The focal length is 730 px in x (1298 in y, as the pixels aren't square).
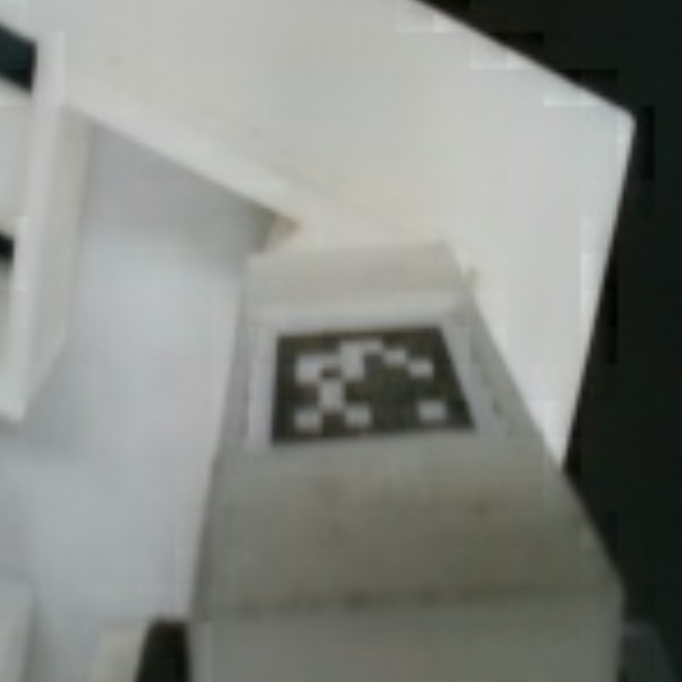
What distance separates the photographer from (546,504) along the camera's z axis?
2.62 inches

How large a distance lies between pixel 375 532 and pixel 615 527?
11.2 centimetres

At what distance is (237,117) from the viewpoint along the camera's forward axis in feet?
0.368

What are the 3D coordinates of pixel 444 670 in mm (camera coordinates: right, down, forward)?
(9, 15, 61)

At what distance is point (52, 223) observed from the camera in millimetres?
120

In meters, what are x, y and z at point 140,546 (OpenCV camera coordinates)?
(-0.041, 0.024, 0.150)

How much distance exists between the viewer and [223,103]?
0.367ft

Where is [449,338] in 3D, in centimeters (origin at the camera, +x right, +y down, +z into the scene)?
(1.3, 0.0, 8.9)

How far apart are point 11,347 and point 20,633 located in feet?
0.146

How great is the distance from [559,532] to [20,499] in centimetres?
11.8

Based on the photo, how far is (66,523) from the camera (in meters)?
0.149

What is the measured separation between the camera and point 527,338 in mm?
120

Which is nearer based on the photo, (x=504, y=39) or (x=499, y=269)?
(x=499, y=269)

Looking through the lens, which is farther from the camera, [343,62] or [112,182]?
[112,182]

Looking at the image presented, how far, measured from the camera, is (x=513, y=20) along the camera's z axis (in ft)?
0.460

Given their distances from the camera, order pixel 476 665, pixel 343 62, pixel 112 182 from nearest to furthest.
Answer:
pixel 476 665, pixel 343 62, pixel 112 182

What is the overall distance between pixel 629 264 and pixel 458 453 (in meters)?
0.092

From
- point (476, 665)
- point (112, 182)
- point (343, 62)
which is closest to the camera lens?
point (476, 665)

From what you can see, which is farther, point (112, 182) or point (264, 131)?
point (112, 182)

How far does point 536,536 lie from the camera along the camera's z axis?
6.4 centimetres

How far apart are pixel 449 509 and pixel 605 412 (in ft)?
0.328

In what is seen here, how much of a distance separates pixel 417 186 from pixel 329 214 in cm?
1.4

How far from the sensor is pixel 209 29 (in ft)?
0.360
